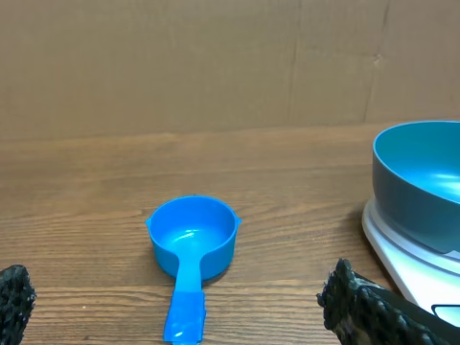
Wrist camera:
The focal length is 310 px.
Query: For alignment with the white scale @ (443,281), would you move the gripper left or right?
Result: Right.
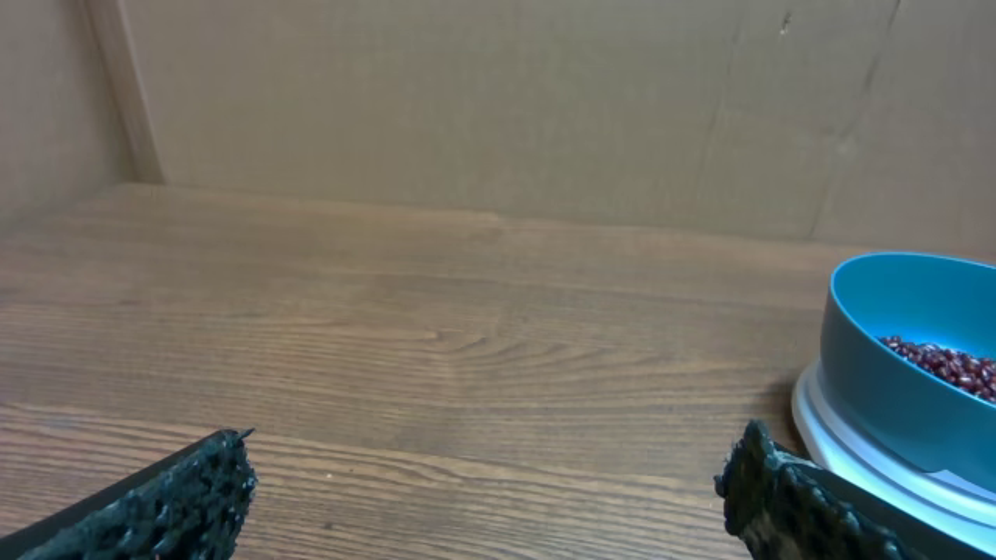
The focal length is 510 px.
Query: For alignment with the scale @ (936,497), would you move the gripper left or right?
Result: Right.
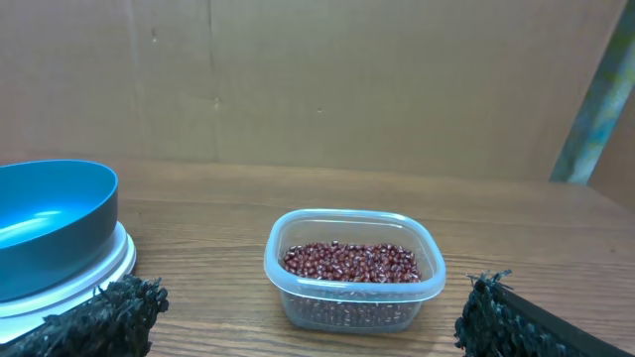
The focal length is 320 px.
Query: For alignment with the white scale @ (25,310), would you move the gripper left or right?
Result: Left.
